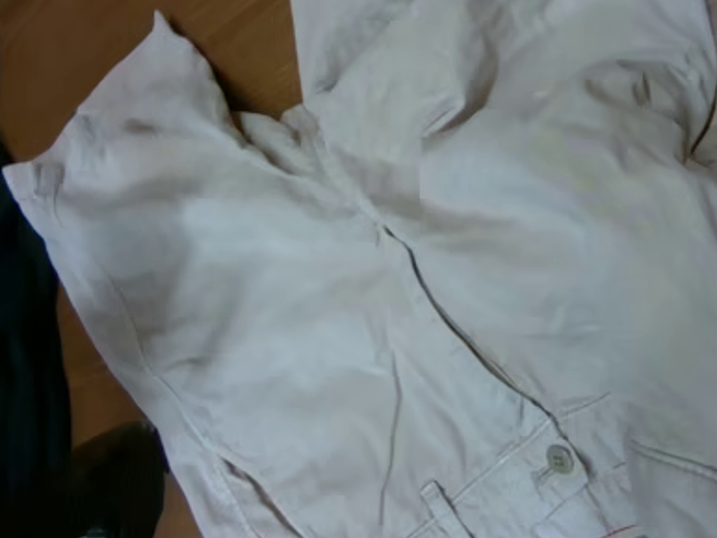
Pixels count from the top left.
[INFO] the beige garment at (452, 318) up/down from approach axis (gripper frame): Down by 137 millimeters
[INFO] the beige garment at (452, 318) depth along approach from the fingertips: 254 millimeters
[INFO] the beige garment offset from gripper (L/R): Right by 3 millimeters
